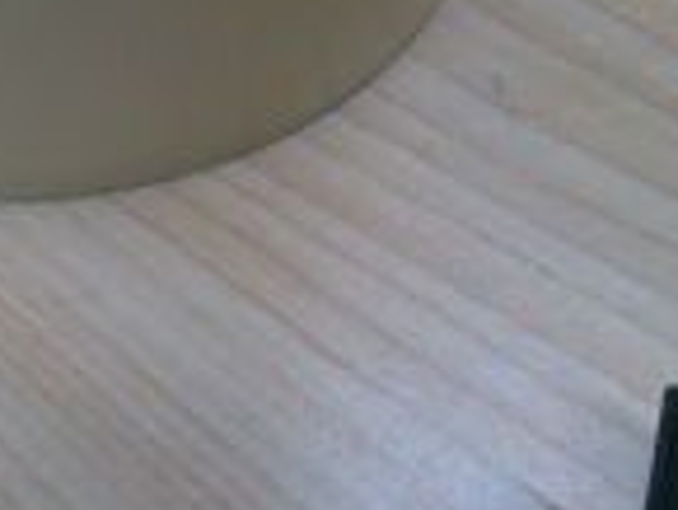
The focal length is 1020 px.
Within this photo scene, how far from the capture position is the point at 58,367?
0.355 feet

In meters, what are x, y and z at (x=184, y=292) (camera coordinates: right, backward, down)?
(-0.018, -0.117, 0.004)

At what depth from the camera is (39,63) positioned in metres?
0.103

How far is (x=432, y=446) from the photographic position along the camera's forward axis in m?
0.111

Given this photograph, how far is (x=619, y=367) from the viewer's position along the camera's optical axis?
12.1 cm

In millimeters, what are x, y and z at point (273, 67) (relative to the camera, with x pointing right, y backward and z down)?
(-8, -120, -21)

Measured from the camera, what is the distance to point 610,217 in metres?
0.133

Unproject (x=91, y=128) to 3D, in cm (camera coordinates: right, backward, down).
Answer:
(-2.8, -11.3, -1.4)

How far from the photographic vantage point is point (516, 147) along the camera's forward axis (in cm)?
13.7

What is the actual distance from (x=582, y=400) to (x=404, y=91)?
4.7 centimetres

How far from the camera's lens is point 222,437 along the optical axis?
10.7 cm

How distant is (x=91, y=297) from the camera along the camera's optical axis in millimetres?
114

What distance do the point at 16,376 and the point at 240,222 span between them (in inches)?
1.31

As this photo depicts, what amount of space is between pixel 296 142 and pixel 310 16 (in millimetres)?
19

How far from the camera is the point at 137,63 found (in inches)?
4.24

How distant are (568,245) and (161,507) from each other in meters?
0.059
